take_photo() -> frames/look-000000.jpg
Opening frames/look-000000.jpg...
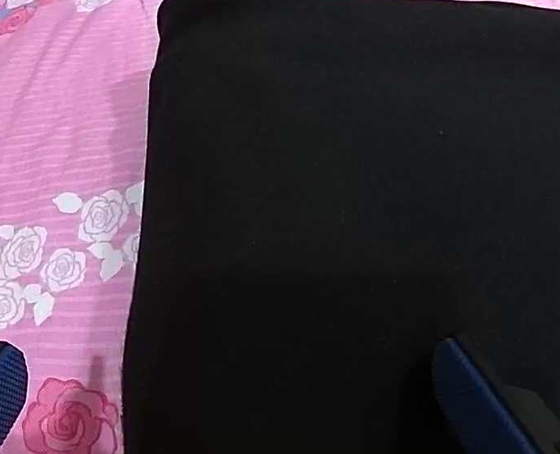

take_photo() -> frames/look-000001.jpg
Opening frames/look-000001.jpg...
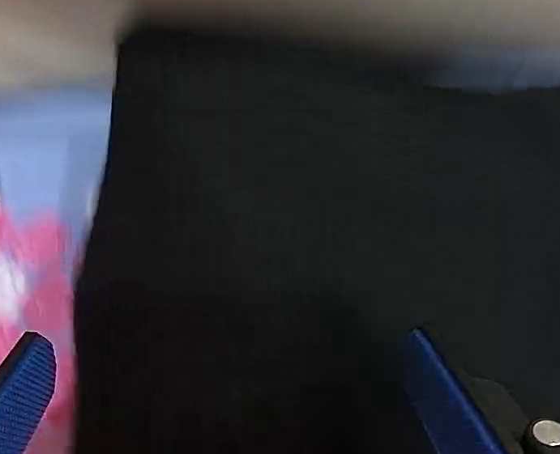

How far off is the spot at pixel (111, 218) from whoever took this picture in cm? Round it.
around 17 centimeters

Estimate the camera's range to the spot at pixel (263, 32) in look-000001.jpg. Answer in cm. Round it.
around 23 centimeters

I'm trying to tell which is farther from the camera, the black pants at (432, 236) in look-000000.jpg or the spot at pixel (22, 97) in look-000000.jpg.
the spot at pixel (22, 97) in look-000000.jpg

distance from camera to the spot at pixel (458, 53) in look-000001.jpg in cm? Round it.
around 24 centimeters

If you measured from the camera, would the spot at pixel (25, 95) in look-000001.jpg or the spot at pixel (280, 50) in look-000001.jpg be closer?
the spot at pixel (280, 50) in look-000001.jpg

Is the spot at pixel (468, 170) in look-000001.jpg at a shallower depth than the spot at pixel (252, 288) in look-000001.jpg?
no

